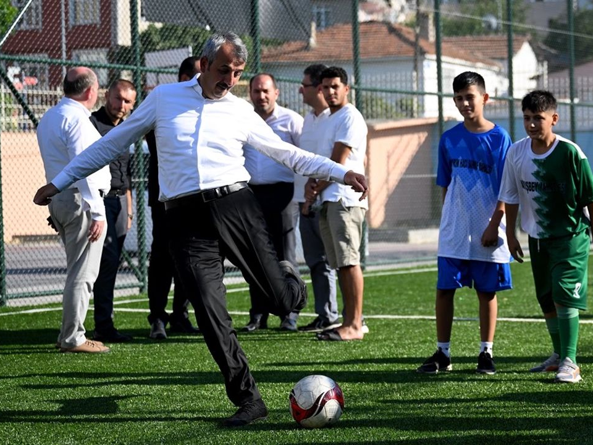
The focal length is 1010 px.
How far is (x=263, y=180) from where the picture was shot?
8084 millimetres

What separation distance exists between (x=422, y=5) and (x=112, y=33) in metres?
7.60

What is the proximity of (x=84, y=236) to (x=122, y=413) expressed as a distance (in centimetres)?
214

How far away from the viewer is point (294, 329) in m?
8.29

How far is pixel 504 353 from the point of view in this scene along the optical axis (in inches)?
271

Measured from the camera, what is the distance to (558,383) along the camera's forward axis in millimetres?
5695

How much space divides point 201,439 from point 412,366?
227 centimetres

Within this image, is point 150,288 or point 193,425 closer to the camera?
point 193,425

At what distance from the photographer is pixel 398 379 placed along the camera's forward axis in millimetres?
5915

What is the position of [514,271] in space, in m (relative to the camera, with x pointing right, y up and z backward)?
(3.05, -0.69, -14.18)

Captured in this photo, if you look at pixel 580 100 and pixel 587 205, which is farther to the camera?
pixel 580 100

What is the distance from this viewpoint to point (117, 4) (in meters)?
11.6

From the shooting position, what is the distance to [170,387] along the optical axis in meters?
5.74

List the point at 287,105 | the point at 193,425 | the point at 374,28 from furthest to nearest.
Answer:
the point at 374,28 → the point at 287,105 → the point at 193,425

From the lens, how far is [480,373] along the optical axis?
606 centimetres

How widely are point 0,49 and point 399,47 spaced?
27.7ft

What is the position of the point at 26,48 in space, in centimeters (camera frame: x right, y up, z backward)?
(-284, 183, -1063)

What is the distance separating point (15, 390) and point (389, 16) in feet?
45.4

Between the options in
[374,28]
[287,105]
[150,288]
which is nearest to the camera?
[150,288]

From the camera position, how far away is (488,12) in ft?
63.3

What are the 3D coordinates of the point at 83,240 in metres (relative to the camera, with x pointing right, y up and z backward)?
(-1.47, -0.12, -6.93)

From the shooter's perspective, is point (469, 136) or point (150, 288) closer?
point (469, 136)

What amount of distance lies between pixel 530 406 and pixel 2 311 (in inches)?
242
